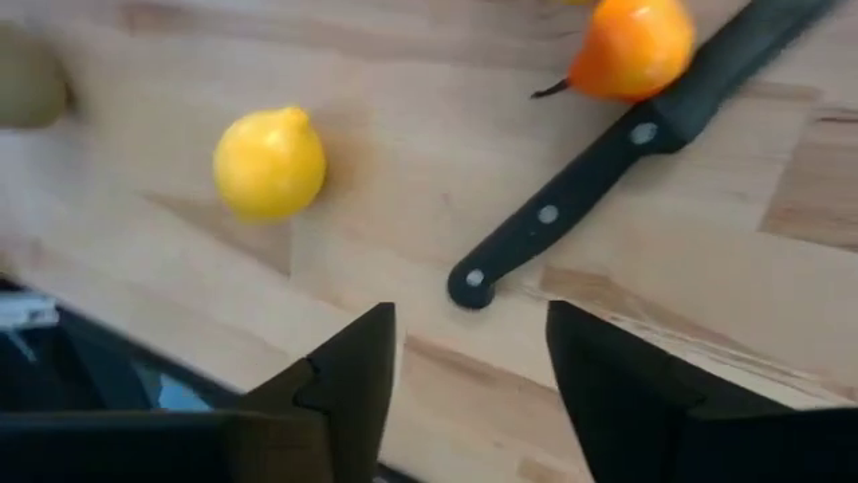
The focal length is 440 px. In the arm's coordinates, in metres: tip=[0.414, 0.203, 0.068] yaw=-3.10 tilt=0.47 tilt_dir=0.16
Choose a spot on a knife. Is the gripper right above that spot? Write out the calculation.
Knife: at (630, 145)
Where the gripper would land: (542, 232)
Gap right in the picture ≈ 0.024 m
Gap up in the picture ≈ 0.034 m
Picture right, in the arm's axes = (cos(yaw), sin(yaw)) = (cos(-3.10), sin(-3.10)) = (-0.999, -0.042)
Picture up, in the arm's axes = (-sin(yaw), cos(yaw)) = (0.042, -0.999)
Move = gap right × picture right + gap up × picture up = 0.024 × (-0.999, -0.042) + 0.034 × (0.042, -0.999) = (-0.023, -0.035) m
Target = tip + move = (0.414, 0.203) + (-0.023, -0.035) = (0.391, 0.168) m
Length of the move = √((-0.023)² + (-0.035)²) = 0.042 m
Lined up (within 0.02 m)? 0.042 ≥ 0.02, so no
